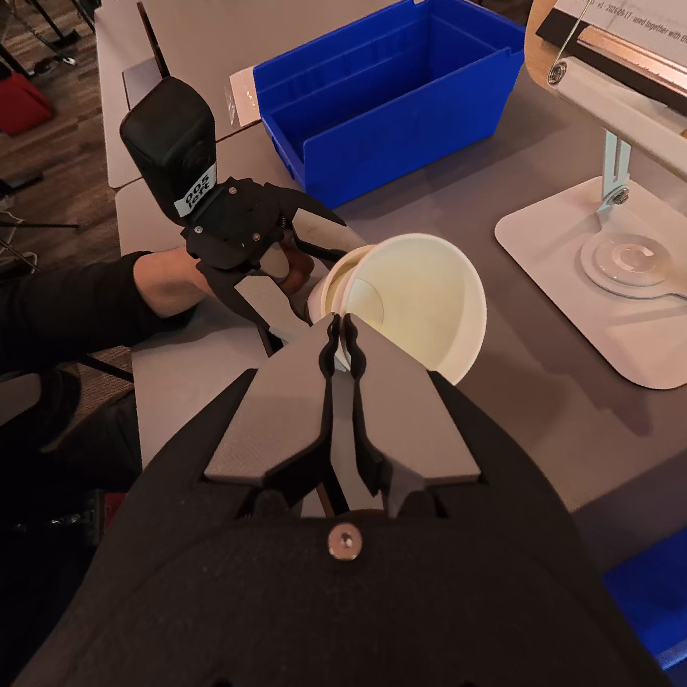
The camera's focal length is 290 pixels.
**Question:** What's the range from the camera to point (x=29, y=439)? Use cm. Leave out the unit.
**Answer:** 110.5

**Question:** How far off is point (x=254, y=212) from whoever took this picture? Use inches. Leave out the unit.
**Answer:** 8.6

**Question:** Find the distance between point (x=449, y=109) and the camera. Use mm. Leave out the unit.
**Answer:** 341

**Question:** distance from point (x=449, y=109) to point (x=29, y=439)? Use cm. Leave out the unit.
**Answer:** 166.3

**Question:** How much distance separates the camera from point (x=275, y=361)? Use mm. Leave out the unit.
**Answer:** 99

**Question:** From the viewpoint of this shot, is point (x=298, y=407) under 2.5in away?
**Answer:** No

